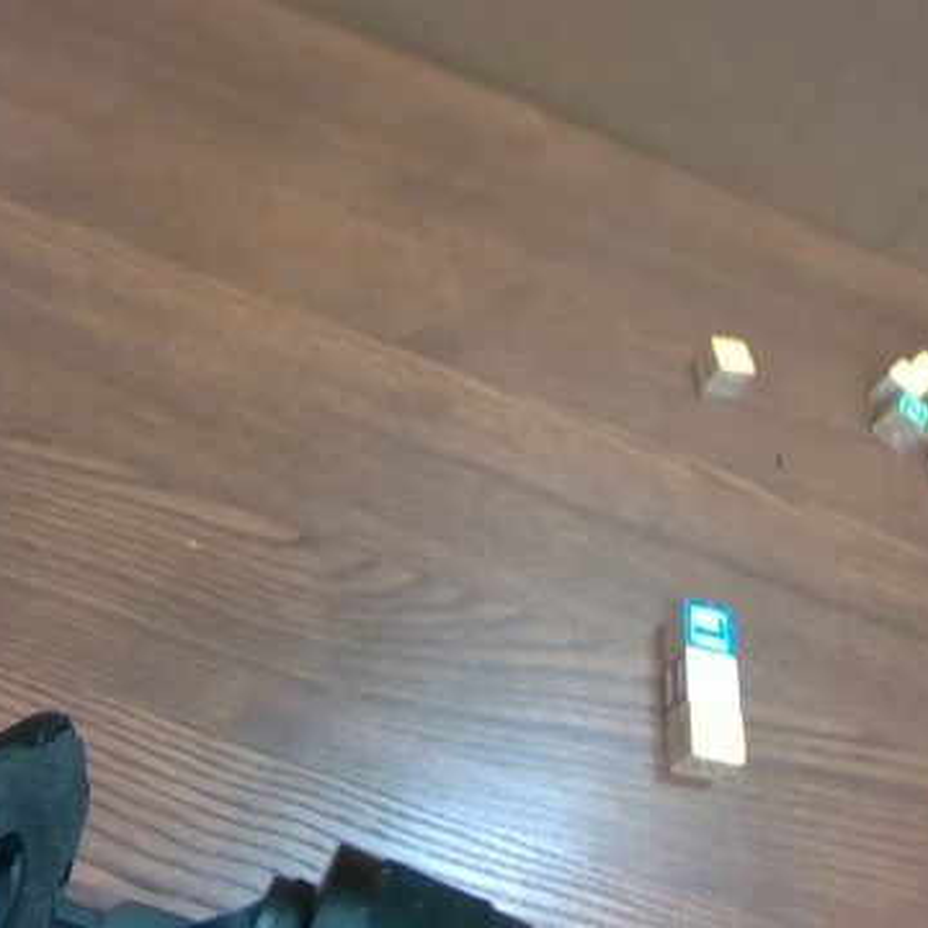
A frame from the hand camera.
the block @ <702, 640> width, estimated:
4.1 centimetres
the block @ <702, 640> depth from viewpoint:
47.9 centimetres
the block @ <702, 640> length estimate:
10.0 centimetres
